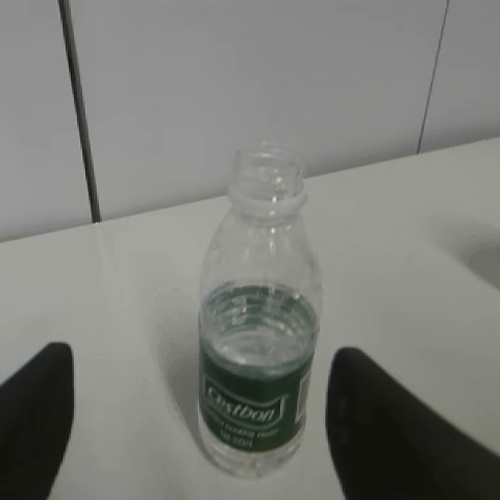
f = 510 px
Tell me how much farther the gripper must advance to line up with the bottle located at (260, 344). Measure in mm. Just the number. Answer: 94
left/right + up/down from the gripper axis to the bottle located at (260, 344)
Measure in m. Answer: 0.026 to the right and 0.055 down
